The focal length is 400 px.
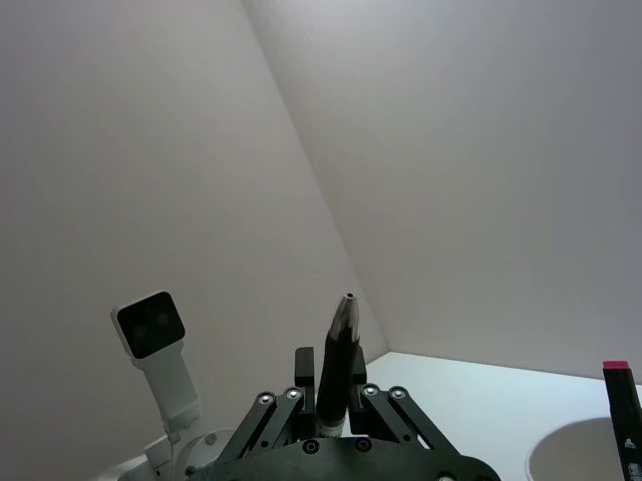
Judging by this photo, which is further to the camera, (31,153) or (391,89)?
(31,153)

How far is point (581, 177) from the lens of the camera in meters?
0.420

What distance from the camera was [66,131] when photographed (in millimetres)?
708

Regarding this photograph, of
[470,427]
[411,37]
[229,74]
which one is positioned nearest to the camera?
[470,427]

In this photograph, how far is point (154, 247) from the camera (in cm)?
75.4

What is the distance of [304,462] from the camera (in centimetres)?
9.2

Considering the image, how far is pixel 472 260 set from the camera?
1.958ft

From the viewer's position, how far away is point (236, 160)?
0.851 metres

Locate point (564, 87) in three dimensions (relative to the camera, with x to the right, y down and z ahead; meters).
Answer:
(0.253, -0.158, 0.402)

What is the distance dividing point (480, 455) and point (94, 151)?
2.549ft

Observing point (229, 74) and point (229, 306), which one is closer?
point (229, 306)

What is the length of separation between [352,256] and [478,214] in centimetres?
39.3

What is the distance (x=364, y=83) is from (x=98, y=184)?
512 millimetres

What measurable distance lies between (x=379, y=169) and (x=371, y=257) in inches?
8.22

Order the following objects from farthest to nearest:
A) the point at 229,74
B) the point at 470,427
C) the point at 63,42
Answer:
the point at 229,74 > the point at 63,42 > the point at 470,427

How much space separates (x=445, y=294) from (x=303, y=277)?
328 mm

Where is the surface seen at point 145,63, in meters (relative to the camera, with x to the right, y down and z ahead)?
(-0.347, -0.358, 0.790)

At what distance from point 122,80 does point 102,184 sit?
0.215 m

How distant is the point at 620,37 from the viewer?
349 mm

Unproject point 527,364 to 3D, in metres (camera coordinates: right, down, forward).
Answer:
(0.307, 0.182, 0.576)

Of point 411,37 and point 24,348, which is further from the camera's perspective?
point 24,348

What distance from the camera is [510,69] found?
444 millimetres

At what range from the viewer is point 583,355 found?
49.4cm
